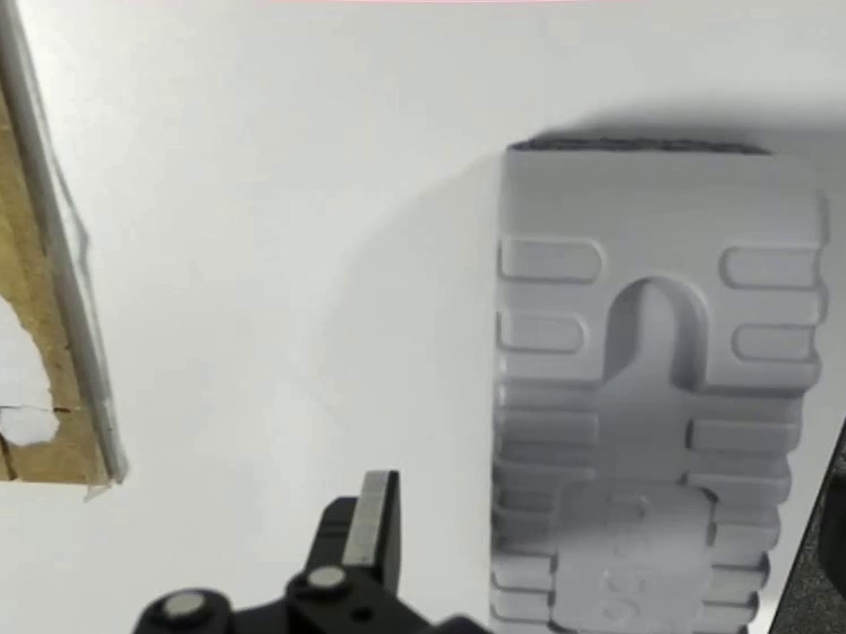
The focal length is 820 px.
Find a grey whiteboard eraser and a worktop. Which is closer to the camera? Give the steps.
Grey whiteboard eraser: pixel (652, 437), depth ≈ 14.2 cm
Worktop: pixel (232, 316), depth ≈ 19.8 cm
Comparison: 14.2 < 19.8
Closer to the camera: grey whiteboard eraser
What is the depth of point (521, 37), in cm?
15.8
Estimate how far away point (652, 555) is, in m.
0.151
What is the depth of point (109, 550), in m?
0.248
